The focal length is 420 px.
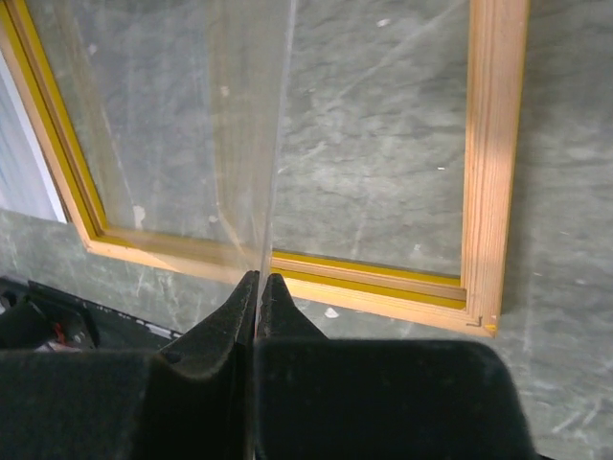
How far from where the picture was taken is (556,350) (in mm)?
227

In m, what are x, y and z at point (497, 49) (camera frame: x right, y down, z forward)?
(0.076, -0.072, 0.170)

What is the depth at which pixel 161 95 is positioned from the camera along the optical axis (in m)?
0.266

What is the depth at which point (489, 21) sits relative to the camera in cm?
16.8

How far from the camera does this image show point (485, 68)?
0.577ft

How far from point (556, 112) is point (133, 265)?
343 millimetres

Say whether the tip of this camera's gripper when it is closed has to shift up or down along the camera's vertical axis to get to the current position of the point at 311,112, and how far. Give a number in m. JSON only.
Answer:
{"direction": "up", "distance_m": 0.081}

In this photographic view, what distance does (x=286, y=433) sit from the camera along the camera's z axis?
0.029 metres

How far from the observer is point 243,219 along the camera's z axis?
0.286 meters

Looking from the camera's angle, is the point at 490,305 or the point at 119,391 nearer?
the point at 119,391

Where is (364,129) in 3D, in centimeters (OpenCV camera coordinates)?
(3.0, -5.2, 21.6)

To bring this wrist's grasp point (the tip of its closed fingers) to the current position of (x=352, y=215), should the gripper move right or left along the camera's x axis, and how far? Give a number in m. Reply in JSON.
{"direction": "right", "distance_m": 0.041}

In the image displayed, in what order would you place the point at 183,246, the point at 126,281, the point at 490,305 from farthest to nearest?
the point at 126,281
the point at 183,246
the point at 490,305

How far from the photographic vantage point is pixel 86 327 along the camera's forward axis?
0.468m

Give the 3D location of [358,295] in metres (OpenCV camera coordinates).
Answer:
(0.032, 0.041, 0.262)

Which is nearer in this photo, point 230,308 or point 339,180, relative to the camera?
point 230,308

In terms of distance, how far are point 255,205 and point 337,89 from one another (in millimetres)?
97

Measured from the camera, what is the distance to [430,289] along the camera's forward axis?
242mm

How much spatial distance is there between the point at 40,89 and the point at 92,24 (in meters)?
0.084

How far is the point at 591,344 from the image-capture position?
0.711 feet

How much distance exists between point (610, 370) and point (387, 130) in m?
0.166

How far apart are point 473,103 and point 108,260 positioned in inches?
13.75

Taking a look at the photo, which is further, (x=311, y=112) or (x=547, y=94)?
(x=311, y=112)

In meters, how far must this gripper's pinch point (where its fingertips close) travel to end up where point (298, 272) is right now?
0.133

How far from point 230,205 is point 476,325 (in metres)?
0.169

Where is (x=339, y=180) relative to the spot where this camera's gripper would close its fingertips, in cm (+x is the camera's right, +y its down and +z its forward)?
(3.3, -4.6, 8.9)

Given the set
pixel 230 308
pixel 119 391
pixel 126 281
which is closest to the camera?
pixel 119 391
